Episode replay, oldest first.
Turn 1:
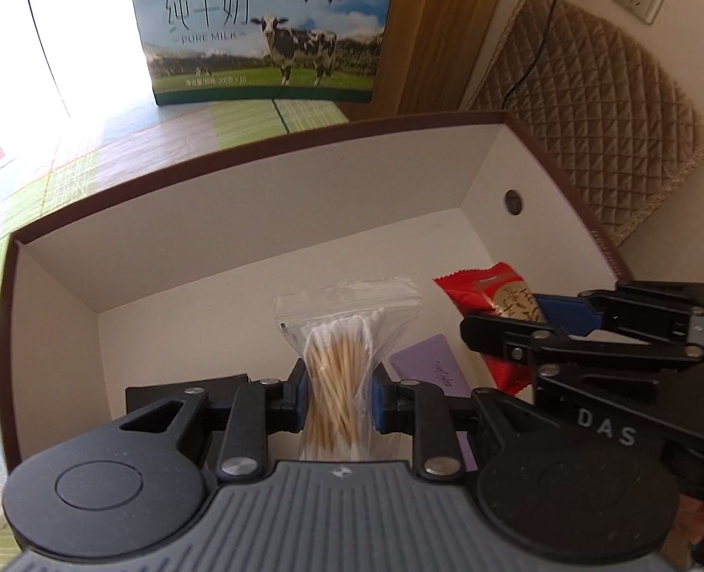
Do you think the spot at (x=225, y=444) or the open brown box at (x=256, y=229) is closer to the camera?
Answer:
That would be the spot at (x=225, y=444).
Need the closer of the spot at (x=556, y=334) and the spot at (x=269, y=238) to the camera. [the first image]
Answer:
The spot at (x=556, y=334) is closest.
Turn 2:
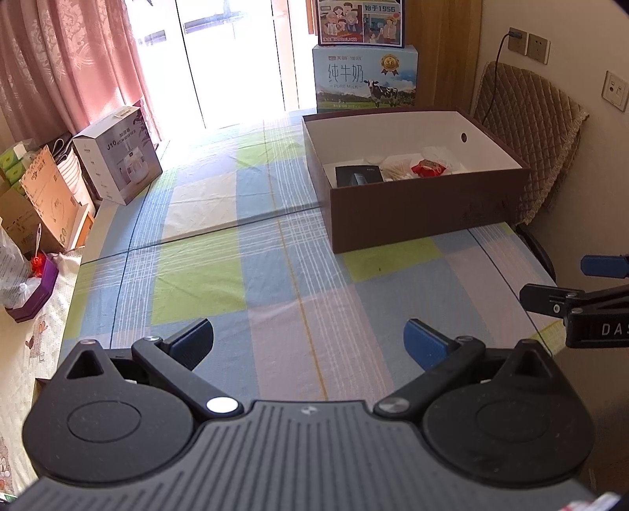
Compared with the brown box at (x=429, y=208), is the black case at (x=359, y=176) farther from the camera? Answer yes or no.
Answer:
yes
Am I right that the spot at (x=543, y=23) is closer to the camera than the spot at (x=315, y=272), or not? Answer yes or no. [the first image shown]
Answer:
no
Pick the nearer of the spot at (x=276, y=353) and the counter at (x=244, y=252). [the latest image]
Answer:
The spot at (x=276, y=353) is closer to the camera.
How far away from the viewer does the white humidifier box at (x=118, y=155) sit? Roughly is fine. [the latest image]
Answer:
It's about 47 centimeters away.
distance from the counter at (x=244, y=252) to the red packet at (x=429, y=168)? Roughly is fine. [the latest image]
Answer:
35 centimeters or so.
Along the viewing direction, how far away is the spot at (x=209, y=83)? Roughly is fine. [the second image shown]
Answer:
Approximately 143 centimeters.
